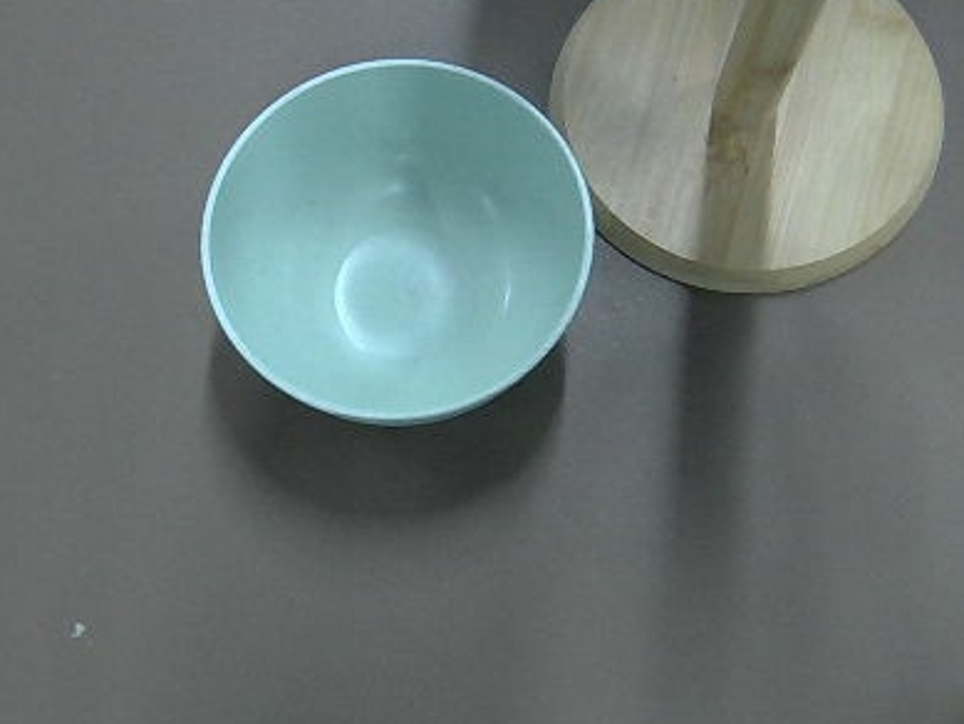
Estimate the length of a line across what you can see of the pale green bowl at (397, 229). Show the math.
True size ~ 13.1 cm
Edge pixels: (263, 375), (531, 106)
Size in the image = sqrt((531 - 263)**2 + (375 - 106)**2) = 380 px
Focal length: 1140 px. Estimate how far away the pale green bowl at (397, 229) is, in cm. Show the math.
Depth = focal length * true size / size in the image = 1140 * 13.1 / 380 = 39.3 cm
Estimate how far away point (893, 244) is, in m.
0.435
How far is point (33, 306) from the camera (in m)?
0.451
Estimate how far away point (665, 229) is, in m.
0.429
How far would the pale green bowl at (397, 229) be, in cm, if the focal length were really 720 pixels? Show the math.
Depth = focal length * true size / size in the image = 720 * 13.1 / 380 = 24.8 cm
